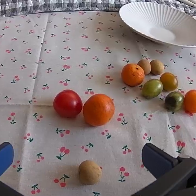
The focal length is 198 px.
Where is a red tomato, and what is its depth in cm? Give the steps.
Pixel: (67, 103)
Opposite edges: (57, 94), (78, 114)
Span in pixels = √((78 - 57)² + (114 - 94)²) = 29 px
Physical span ≈ 3.8 cm
Distance = focal length · physical span / span in pixels = 198 · 3.8 / 29 = 25.9 cm
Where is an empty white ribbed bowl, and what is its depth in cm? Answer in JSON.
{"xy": [164, 28], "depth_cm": 44.3}
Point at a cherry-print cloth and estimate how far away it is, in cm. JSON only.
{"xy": [27, 68], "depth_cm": 34.6}
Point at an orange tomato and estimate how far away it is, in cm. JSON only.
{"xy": [193, 101], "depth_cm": 26.1}
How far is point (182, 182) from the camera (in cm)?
7.1
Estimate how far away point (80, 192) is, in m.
0.205
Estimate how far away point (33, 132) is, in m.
0.257
